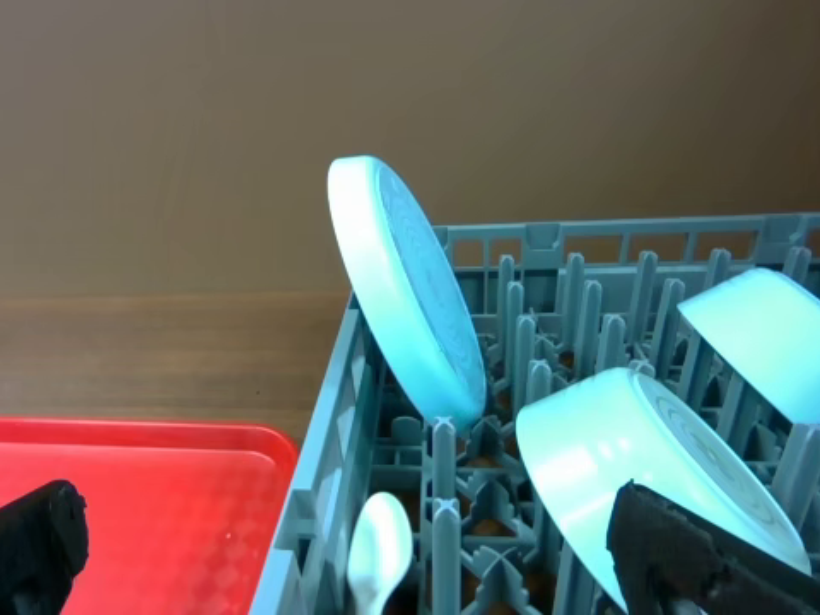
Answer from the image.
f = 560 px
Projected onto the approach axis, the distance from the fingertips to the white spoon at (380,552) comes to 4.5in.
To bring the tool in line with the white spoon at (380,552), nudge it right.
